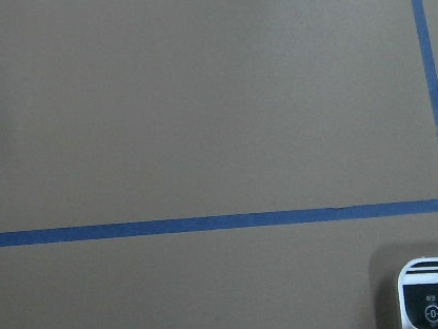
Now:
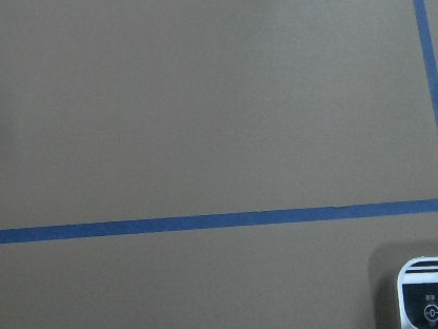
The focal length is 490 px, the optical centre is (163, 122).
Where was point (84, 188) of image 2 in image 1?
[84, 190]
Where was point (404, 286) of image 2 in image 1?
[405, 287]
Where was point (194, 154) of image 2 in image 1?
[193, 156]
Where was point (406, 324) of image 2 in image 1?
[407, 325]
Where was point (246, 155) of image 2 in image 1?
[246, 156]
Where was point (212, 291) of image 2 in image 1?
[212, 293]
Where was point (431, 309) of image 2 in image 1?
[431, 310]
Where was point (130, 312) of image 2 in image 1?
[130, 315]
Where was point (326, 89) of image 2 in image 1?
[326, 89]
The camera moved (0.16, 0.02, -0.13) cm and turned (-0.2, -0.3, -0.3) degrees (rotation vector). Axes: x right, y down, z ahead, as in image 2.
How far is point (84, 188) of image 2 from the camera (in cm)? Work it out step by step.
Same point in image 1: (84, 190)
Lens distortion: small
Corrected for the turn = (84, 190) rotated by (0.2, 0.3, 0.3) degrees = (86, 188)
Shift in x = 86 - 84 = 2 px, too small to triangulate
Depth by eye ≈ 36.6 cm
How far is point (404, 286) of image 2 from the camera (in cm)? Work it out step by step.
Same point in image 1: (405, 287)
Lens distortion: small
Corrected for the turn = (405, 287) rotated by (0.2, 0.3, 0.3) degrees = (407, 287)
Shift in x = 407 - 404 = 3 px, too small to triangulate
Depth by eye ≈ 35.2 cm
